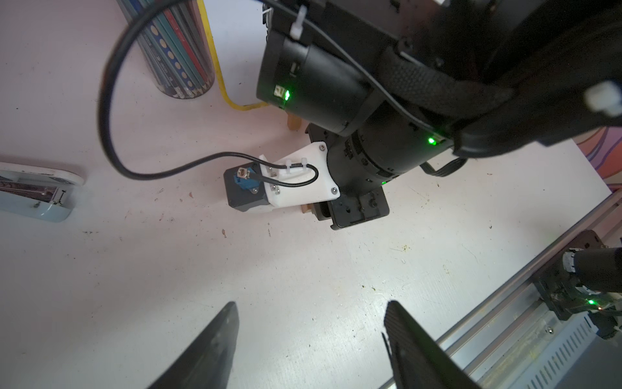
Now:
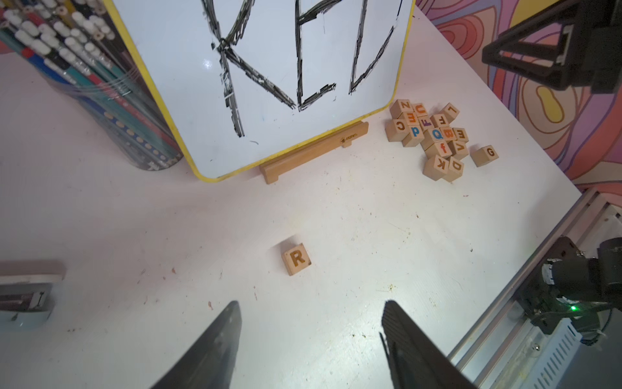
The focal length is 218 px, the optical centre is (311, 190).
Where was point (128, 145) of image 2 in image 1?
[158, 60]
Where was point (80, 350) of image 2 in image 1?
[95, 252]
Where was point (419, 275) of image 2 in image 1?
[434, 241]
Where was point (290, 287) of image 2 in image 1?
[304, 230]
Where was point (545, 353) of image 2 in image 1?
[558, 338]
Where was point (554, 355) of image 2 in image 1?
[568, 342]
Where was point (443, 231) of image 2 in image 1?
[463, 204]
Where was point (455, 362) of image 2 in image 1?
[464, 330]
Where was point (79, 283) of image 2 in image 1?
[99, 191]
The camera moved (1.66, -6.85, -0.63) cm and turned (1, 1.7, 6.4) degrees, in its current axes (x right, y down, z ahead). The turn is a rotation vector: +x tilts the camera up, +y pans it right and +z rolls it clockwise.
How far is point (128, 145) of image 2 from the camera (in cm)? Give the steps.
Match in image 1: (158, 60)
Lens distortion: small, but non-square pixels can throw off triangulation
Depth by eye ≈ 26.4 cm
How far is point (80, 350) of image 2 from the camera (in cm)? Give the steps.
Match in image 1: (95, 252)
Lens distortion: small, but non-square pixels can throw off triangulation
Depth by eye ≈ 23.5 cm
